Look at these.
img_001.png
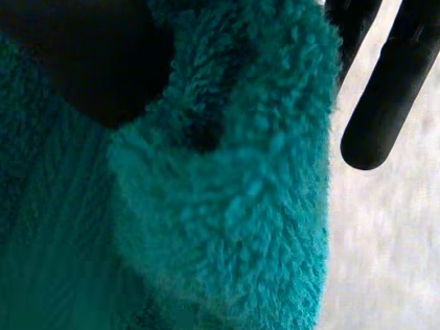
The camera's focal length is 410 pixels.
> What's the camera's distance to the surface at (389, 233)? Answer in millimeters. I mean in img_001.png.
504 millimetres
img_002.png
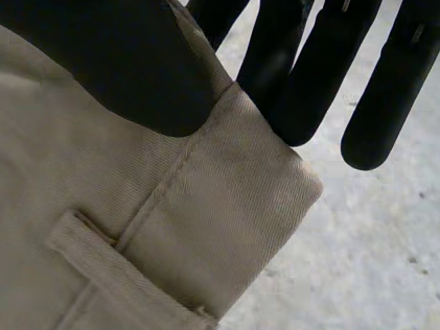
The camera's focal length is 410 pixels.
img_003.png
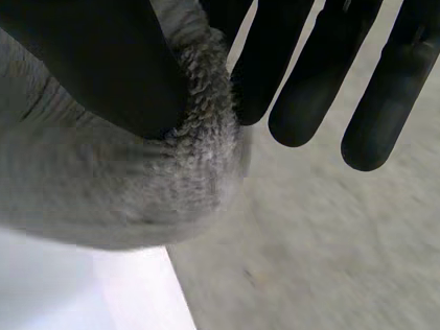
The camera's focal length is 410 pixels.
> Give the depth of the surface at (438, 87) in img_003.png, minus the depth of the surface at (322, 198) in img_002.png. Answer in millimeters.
-122 millimetres
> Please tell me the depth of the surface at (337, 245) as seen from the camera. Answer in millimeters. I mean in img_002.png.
600 millimetres
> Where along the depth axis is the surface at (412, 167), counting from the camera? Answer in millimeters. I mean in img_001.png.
520 millimetres
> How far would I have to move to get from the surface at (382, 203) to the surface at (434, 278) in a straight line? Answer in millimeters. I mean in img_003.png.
118 millimetres
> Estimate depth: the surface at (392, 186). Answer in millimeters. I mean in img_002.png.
681 millimetres
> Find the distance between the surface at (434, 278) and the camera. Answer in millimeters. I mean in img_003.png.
530 millimetres
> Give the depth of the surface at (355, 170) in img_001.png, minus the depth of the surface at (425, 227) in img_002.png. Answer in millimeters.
-139 millimetres
